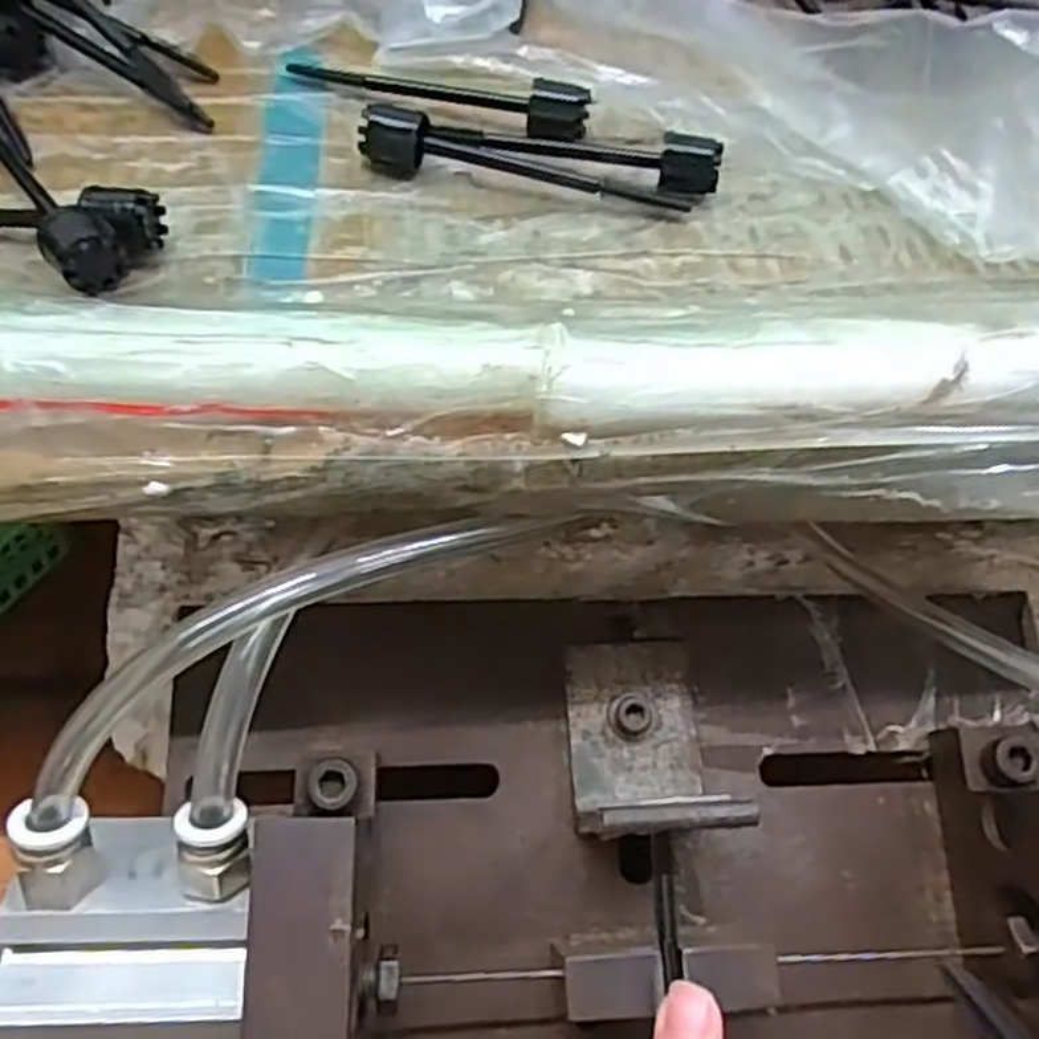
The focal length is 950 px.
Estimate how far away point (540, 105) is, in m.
0.262
